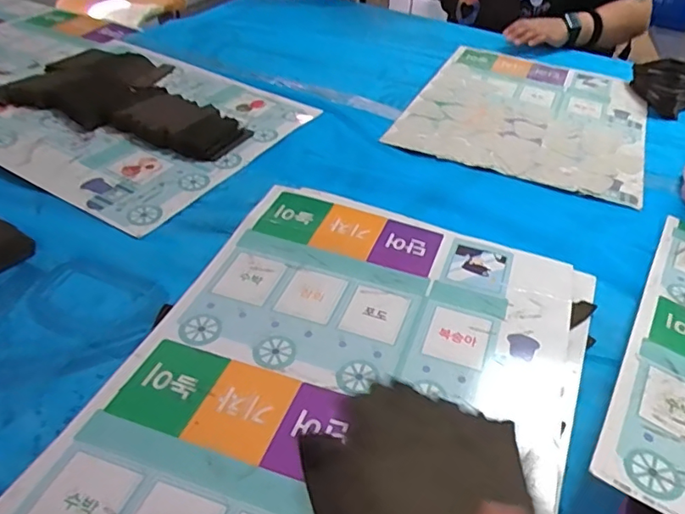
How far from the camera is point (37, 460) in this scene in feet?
1.36

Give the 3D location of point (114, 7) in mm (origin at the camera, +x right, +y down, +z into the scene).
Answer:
(-872, -957, 2164)

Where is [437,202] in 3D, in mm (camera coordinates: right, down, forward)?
(128, -72, 697)

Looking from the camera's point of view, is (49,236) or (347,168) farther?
(347,168)

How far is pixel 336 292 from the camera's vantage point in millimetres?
554

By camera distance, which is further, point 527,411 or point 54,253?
point 54,253

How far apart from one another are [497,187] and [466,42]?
1.737ft

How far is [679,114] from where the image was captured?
0.89 m

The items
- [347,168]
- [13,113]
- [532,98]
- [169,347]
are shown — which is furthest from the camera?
[532,98]

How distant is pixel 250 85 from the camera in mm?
924

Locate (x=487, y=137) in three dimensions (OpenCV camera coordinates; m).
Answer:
(0.227, -0.185, 0.814)

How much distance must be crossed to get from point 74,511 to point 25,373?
0.507 ft

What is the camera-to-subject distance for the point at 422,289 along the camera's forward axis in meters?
0.56

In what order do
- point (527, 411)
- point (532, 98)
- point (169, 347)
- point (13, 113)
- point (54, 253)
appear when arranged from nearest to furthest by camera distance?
point (527, 411) → point (169, 347) → point (54, 253) → point (13, 113) → point (532, 98)

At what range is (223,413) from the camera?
1.470 ft

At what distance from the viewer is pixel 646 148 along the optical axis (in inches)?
32.23

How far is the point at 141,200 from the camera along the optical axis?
66.3 centimetres

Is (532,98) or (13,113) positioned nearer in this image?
(13,113)

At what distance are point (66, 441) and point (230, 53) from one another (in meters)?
0.78

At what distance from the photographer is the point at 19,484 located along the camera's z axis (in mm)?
402

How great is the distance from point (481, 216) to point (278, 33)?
66.4 cm

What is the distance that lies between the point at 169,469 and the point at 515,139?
2.198ft

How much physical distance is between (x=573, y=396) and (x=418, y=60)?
29.99 inches
